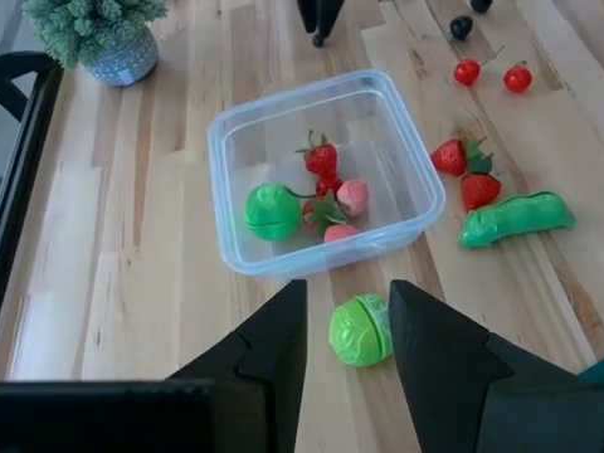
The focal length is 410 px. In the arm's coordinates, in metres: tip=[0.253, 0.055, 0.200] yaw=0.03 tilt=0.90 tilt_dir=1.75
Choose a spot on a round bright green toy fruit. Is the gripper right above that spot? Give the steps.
Round bright green toy fruit: pixel (272, 210)
Spot straight below the gripper: (389, 410)
Error right in the image ≈ -0.084 m
Error up in the image ≈ 0.156 m
Image right, in the arm's axes = (cos(yaw), sin(yaw)) = (cos(0.03), sin(0.03)) = (1.000, 0.030)
Image up, in the arm's axes = (-sin(yaw), cos(yaw)) = (-0.030, 1.000)
Move = error right * image right + error up * image up = -0.084 * (1.000, 0.030) + 0.156 * (-0.030, 1.000) = (-0.089, 0.153) m
New position = tip + move = (0.253, 0.055) + (-0.089, 0.153) = (0.164, 0.208) m
Length of the move = sqrt((-0.089)^2 + 0.153^2) = 0.177 m
Lined up (within 0.02 m)? 0.177 >= 0.02, so no
